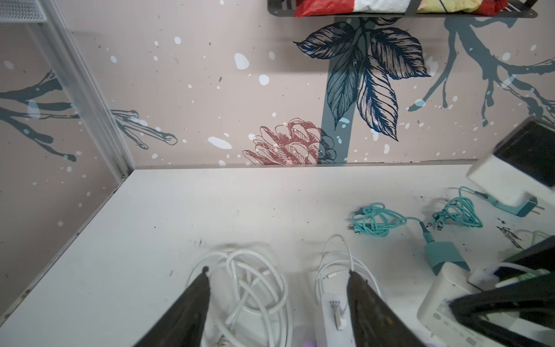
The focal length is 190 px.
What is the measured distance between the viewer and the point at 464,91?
19.37 inches

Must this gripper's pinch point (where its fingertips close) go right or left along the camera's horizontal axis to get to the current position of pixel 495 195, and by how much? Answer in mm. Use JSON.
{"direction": "right", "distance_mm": 144}

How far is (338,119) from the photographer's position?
523 millimetres

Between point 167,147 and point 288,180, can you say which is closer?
point 288,180

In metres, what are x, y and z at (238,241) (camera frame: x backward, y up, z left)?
(-0.360, -0.124, 0.070)

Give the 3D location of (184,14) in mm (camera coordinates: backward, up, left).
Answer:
(-387, 288, 182)

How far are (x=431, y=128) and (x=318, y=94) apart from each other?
341 millimetres

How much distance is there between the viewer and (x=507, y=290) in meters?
0.132

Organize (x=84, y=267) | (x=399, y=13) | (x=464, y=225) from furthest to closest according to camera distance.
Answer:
1. (x=464, y=225)
2. (x=84, y=267)
3. (x=399, y=13)

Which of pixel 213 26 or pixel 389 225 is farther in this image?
pixel 213 26

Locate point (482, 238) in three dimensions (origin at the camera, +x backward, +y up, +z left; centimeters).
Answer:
(-36.6, -12.2, -38.8)

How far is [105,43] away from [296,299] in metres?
0.582

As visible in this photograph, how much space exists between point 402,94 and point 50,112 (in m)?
0.778

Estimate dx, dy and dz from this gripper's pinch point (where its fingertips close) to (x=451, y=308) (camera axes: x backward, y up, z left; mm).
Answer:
(-66, -58, -145)

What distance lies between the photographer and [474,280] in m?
0.159

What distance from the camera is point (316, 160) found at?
0.582 metres

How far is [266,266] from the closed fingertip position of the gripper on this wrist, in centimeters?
25.3

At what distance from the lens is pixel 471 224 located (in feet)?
1.160

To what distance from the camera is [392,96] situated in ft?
1.626

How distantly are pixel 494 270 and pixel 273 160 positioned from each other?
0.468 meters

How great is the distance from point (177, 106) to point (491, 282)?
22.74 inches

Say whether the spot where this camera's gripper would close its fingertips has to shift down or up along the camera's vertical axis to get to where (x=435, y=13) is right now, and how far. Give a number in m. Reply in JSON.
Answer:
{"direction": "up", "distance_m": 0.258}

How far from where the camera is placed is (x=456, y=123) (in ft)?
1.762

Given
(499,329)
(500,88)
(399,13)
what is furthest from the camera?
(500,88)

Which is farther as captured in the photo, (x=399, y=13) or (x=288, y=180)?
(x=288, y=180)

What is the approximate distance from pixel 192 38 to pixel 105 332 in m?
0.487

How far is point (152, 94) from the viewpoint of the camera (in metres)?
0.464
